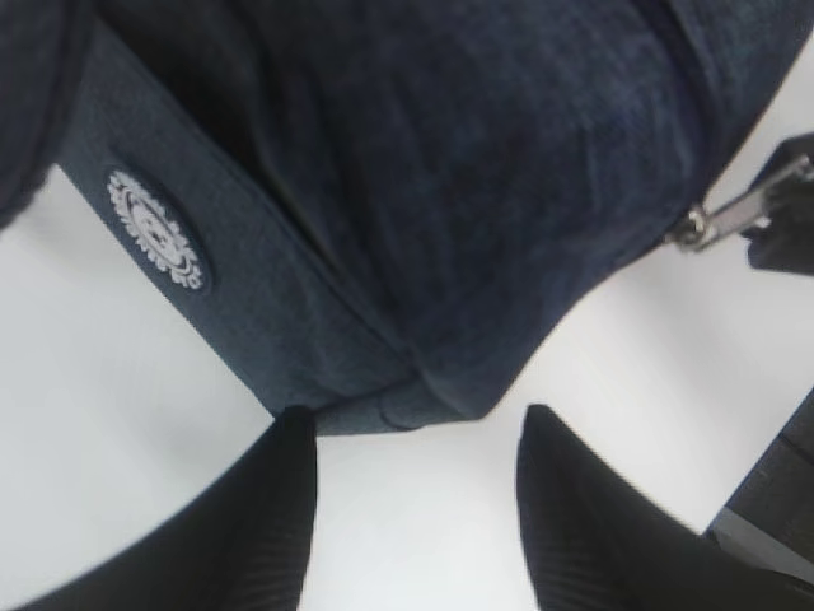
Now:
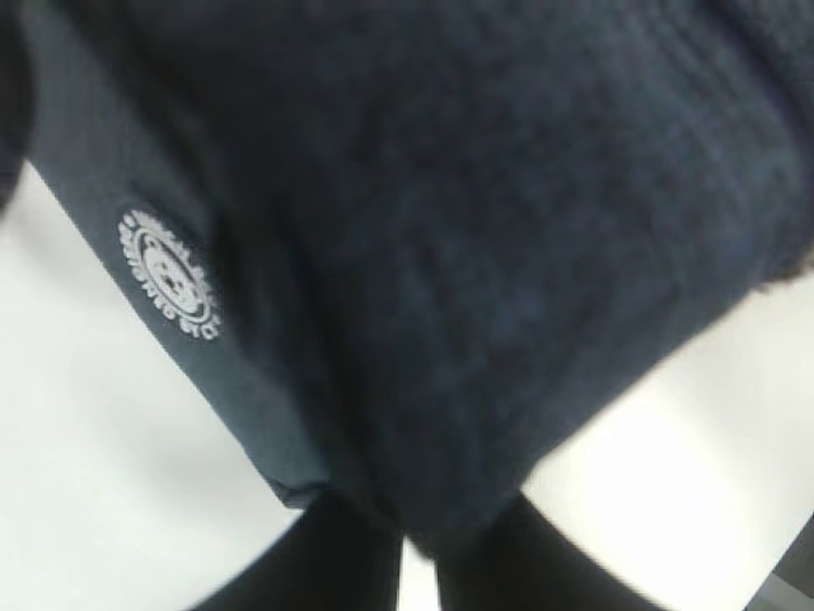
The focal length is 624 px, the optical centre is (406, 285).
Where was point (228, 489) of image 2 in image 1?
[220, 438]
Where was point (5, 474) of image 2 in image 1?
[12, 426]
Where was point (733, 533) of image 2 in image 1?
[690, 473]
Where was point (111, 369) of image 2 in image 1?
[107, 329]
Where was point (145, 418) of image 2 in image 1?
[141, 373]
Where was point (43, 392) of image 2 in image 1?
[45, 351]
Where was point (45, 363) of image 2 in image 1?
[45, 324]
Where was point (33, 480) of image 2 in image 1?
[38, 431]
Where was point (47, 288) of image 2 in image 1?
[44, 254]
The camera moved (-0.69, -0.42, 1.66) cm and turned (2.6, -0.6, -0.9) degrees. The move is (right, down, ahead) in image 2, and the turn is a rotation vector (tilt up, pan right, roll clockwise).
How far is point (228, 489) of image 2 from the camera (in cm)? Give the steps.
Match in image 1: (220, 438)
Lens distortion: small
Corrected for the turn = (220, 438) rotated by (-2.6, 0.6, 0.9) degrees = (222, 465)
Shift in y = 465 - 489 = -24 px
Pixels from centre = 465 - 285 = 180 px
Depth = (focal length · move down - pixels from centre · move ahead) / shift = (624 · (-0.42) - 180 · 1.66) / (-24) = (-262.08 - 298.8) / (-24) = -560.88 / (-24) = 23.4 cm
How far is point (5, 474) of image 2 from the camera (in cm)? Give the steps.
Match in image 1: (12, 426)
Lens distortion: small
Corrected for the turn = (12, 426) rotated by (-2.6, 0.6, 0.9) degrees = (14, 449)
Shift in y = 449 - 474 = -25 px
Pixels from centre = 449 - 285 = 164 px
Depth = (focal length · move down - pixels from centre · move ahead) / shift = (624 · (-0.42) - 164 · 1.66) / (-25) = (-262.08 - 272.24) / (-25) = -534.32 / (-25) = 21.4 cm
